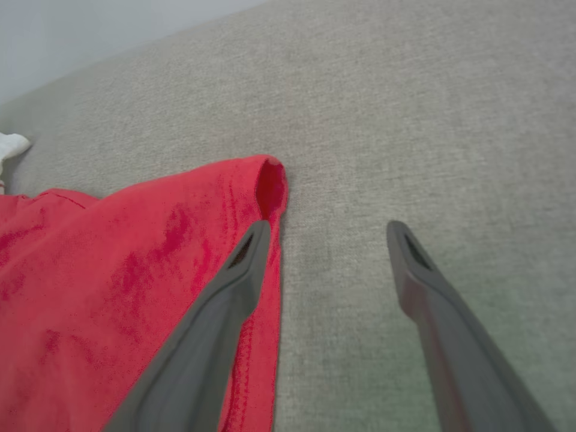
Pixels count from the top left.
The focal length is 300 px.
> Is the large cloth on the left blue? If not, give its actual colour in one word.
Red
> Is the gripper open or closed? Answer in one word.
Open
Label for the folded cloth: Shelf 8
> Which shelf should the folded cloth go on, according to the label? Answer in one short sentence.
The folded cloth should go on shelf 8.
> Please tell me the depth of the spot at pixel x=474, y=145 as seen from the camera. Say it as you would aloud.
thirteen centimetres
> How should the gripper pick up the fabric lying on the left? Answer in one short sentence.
Pinch a raised fold gently and lift slowly so the fabric doesn't slip.
